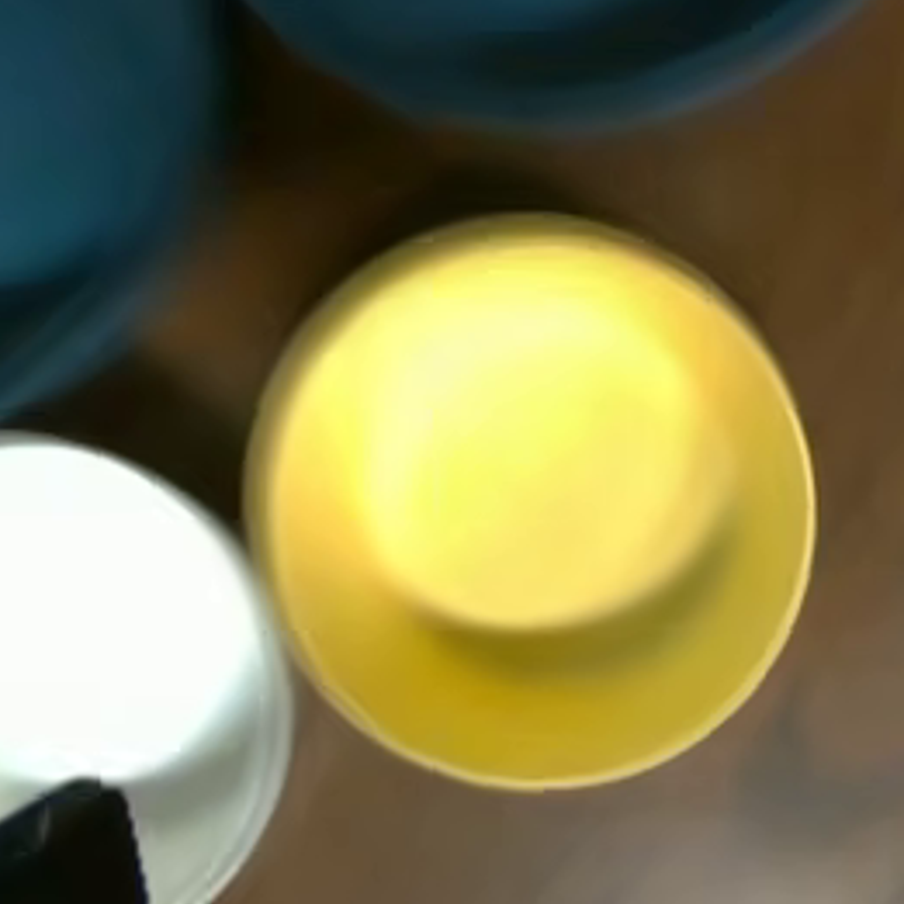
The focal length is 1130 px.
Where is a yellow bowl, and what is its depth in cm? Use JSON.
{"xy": [528, 503], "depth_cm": 28.7}
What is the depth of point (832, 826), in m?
0.280
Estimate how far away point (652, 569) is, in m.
0.283
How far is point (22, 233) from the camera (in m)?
0.302
